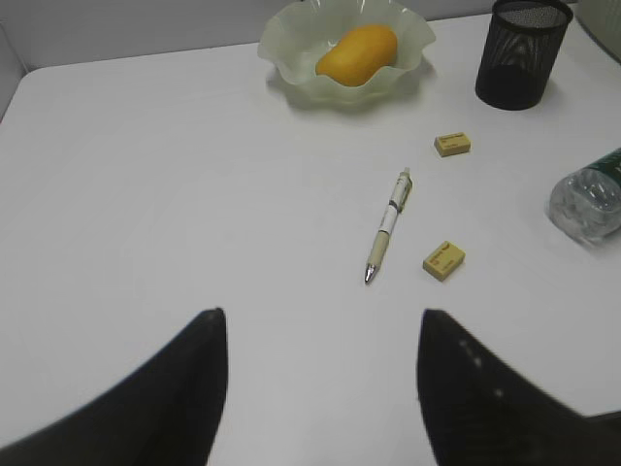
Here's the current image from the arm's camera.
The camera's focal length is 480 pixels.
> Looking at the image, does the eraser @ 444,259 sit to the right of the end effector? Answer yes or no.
Yes
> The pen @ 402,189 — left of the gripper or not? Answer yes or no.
No
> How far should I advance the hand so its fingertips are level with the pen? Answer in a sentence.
Counting only the direction the gripper points, the pen is ahead of the jaw tips by 337mm.
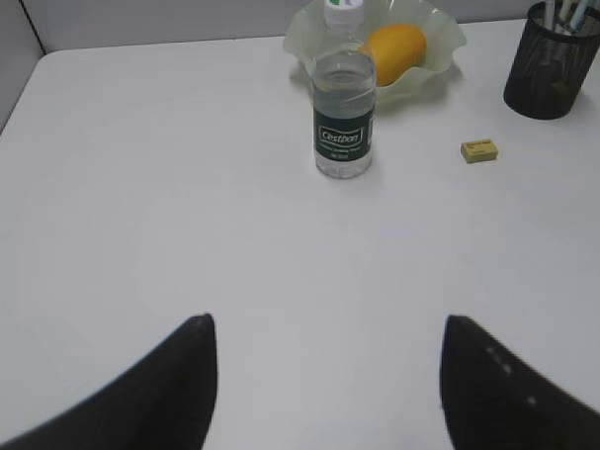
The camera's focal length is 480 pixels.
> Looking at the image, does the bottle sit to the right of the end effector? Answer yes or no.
Yes
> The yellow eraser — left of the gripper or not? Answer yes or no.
No
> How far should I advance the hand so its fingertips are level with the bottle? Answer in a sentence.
Counting only the direction the gripper points, the bottle is ahead of the jaw tips by 322mm.
